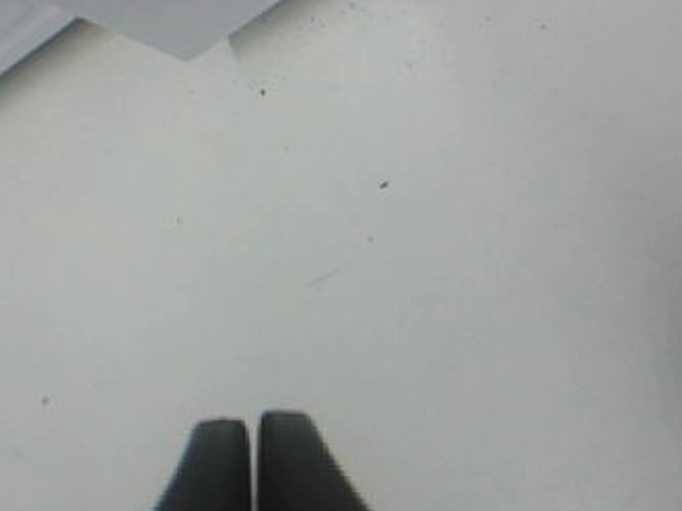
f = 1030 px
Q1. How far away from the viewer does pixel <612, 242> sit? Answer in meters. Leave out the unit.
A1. 0.220

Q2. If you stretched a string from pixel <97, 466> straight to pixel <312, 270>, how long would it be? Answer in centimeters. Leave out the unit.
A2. 8.1

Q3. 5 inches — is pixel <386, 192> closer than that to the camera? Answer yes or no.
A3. No

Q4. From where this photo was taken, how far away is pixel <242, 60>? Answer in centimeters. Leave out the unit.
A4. 27.1

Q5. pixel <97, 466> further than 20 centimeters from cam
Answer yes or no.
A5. Yes

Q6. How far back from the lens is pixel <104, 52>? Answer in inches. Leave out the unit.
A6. 11.4

